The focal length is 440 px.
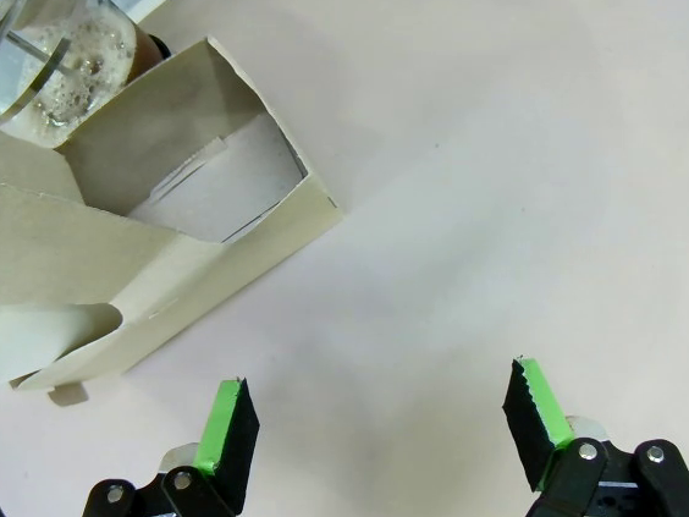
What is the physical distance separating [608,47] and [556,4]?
4.4 centimetres

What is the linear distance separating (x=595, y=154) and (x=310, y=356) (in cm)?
20.3

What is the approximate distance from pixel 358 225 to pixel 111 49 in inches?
6.53

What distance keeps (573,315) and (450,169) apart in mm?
107

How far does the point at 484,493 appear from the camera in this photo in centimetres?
22.0

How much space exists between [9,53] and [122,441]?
0.812 ft

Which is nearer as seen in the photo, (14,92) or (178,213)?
(14,92)

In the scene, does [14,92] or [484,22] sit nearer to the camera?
[14,92]

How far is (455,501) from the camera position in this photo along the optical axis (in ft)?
0.731

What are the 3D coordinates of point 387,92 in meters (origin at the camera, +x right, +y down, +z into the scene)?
(0.025, -0.098, 0.248)

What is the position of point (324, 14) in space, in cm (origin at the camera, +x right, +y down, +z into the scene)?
(-1.4, -15.9, 25.9)

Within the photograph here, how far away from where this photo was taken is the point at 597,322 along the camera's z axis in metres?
0.218

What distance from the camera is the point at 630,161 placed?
221 millimetres

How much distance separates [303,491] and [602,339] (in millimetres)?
195

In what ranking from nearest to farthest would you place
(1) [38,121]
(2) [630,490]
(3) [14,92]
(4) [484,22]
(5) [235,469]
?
(2) [630,490], (5) [235,469], (3) [14,92], (1) [38,121], (4) [484,22]

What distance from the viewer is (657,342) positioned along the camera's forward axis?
21.0 centimetres

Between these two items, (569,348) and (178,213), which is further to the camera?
(178,213)

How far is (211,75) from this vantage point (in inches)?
8.16

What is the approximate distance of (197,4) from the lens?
276 mm

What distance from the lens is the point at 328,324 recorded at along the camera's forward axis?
243mm

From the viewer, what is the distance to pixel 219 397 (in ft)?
0.396

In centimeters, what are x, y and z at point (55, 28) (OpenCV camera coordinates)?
(-13.6, -10.9, 15.6)

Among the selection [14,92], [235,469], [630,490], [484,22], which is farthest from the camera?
[484,22]
